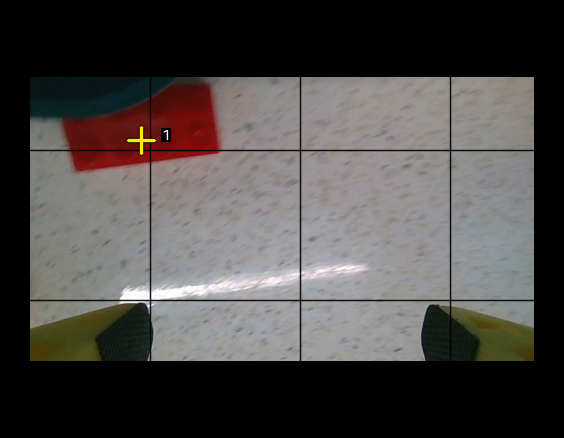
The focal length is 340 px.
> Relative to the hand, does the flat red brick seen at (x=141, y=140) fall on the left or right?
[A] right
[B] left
B
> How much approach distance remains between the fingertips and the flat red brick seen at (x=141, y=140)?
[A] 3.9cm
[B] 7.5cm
B
